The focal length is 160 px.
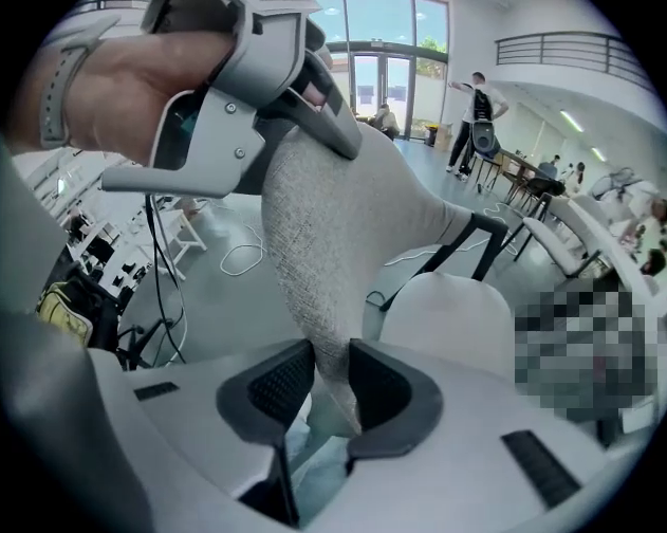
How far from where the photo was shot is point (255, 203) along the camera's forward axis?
1584mm

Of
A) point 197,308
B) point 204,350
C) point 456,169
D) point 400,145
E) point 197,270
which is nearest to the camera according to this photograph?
point 204,350

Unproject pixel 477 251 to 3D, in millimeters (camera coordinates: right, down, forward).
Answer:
(1117, -111, 981)

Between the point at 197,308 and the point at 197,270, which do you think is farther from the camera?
the point at 197,270

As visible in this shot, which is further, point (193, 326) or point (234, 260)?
point (234, 260)

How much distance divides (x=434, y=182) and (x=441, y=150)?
264.2cm

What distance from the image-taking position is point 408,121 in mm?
3158

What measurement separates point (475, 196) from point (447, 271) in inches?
60.35

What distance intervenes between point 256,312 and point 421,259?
1073 millimetres

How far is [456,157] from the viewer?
1.84m

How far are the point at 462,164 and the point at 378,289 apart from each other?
257.2 cm

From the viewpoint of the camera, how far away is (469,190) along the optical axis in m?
1.61

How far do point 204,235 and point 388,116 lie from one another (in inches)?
158.32

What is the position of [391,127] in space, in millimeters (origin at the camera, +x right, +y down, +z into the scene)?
(1265, -3006, 2641)

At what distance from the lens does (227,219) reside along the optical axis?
56.72 inches

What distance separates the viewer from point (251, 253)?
111.0cm

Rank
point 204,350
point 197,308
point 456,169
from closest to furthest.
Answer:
point 204,350
point 197,308
point 456,169

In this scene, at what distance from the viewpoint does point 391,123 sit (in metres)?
2.59

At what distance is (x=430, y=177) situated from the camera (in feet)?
6.09

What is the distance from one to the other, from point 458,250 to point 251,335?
4.820 feet

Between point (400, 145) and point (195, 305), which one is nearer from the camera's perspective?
point (195, 305)

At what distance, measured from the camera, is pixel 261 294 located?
2.944ft

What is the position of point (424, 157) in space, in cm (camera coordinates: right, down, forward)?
(182.2, -217.6, 252.2)
